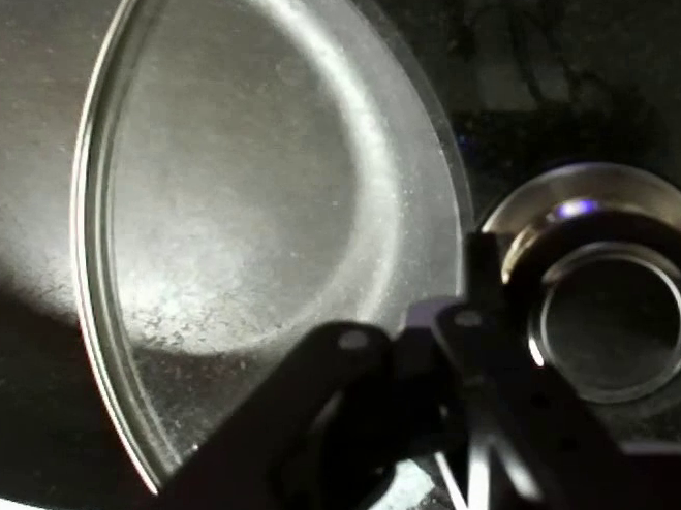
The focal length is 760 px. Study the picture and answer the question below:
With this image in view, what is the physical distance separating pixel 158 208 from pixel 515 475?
256 mm

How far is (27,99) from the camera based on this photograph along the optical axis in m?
0.304

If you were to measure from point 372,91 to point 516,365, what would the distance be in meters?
0.183

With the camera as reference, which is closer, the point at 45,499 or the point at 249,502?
the point at 249,502

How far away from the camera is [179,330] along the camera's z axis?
35.0cm

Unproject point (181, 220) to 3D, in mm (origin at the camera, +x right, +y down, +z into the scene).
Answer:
(-63, -15, 324)

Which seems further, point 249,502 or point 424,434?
point 424,434

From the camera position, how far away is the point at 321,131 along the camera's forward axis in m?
0.293

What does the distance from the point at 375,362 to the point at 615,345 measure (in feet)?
0.203

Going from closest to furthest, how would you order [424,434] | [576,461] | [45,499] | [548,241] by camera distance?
[576,461] < [424,434] < [548,241] < [45,499]

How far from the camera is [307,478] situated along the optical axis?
9.9 cm

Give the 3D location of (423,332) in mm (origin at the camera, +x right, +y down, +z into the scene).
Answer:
(14, 13, 128)

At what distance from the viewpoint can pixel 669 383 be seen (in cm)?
15.0

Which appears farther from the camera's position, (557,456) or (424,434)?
(424,434)

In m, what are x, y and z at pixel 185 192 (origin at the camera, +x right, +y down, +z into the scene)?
(-0.061, -0.025, 0.317)

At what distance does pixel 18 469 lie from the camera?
34.3 centimetres

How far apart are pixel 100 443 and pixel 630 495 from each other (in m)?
0.313

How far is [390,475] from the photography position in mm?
123

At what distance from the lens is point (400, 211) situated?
28.8 cm

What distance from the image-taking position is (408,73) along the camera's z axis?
221 mm

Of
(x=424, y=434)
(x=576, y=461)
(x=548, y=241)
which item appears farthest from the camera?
(x=548, y=241)

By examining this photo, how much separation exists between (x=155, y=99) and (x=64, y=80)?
0.033 m

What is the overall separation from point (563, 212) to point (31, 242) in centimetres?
25.3
